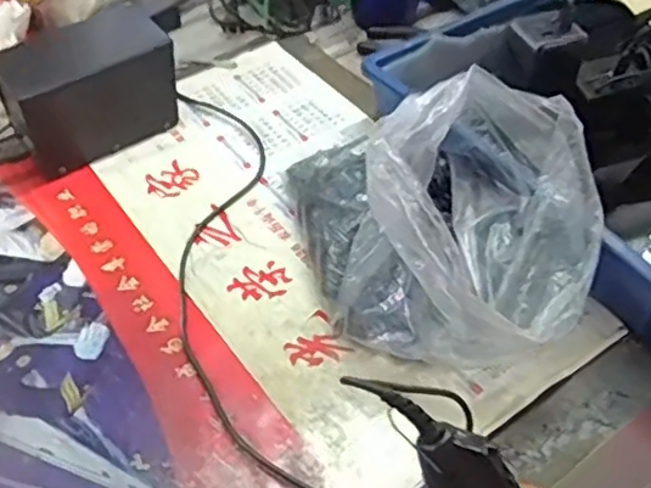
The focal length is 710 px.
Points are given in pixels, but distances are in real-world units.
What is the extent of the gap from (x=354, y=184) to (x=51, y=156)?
304mm

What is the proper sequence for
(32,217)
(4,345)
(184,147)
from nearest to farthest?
(4,345) → (32,217) → (184,147)

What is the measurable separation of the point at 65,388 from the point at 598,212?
43.0 centimetres

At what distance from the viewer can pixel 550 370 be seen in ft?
1.815

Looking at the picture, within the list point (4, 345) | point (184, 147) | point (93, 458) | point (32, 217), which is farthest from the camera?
point (184, 147)

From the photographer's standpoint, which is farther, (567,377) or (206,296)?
(206,296)

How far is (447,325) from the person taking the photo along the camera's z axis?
51.0cm

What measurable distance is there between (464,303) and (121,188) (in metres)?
0.371

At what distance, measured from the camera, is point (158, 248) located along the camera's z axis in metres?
0.648

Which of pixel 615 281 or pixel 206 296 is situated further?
pixel 206 296

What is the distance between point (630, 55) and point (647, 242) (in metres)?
0.189

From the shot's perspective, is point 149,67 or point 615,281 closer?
point 615,281

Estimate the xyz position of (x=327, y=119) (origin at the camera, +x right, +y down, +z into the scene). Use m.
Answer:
(0.002, -0.134, 0.774)

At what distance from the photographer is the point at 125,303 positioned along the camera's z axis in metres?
0.606

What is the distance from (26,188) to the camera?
70.1 cm

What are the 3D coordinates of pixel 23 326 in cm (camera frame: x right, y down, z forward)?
(-25.1, 6.9, 58.6)

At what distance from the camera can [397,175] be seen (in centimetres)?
52.9

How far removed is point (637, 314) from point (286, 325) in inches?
10.70

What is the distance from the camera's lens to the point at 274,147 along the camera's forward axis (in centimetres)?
73.7

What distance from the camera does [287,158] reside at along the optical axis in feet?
2.384

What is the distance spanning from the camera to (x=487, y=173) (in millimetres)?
617

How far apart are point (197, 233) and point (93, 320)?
0.417 feet

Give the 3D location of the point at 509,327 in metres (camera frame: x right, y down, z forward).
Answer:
(0.126, 0.058, 0.494)
